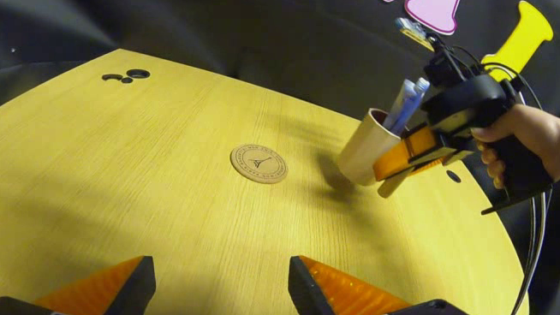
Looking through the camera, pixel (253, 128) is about 0.498 m away.
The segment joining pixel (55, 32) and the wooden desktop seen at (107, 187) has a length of 0.520 m.
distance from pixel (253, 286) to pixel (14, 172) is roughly 0.320 m
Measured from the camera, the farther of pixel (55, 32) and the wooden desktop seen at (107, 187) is pixel (55, 32).
